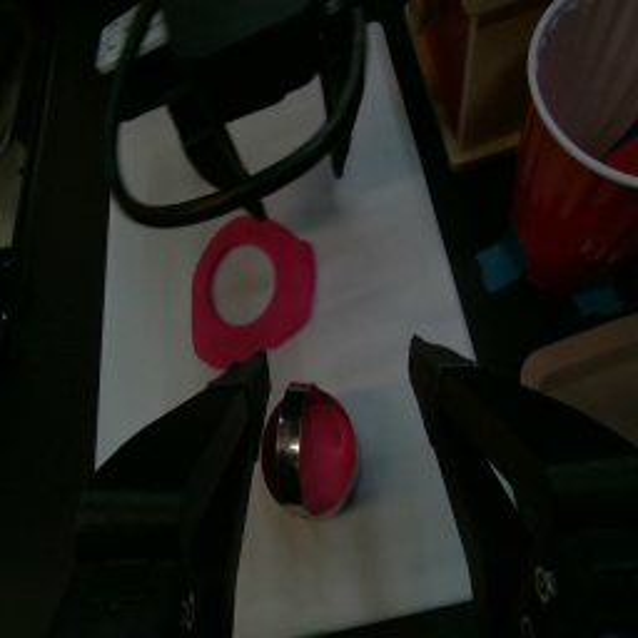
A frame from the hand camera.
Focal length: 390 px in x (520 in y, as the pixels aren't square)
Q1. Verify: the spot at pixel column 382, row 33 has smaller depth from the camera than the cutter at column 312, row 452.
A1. no

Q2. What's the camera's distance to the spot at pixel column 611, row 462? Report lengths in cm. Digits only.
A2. 7.1

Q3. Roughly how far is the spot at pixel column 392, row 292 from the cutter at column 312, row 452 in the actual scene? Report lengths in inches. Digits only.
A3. 4.2

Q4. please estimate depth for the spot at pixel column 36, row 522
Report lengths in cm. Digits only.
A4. 27.6

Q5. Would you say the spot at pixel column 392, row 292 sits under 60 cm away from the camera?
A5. yes

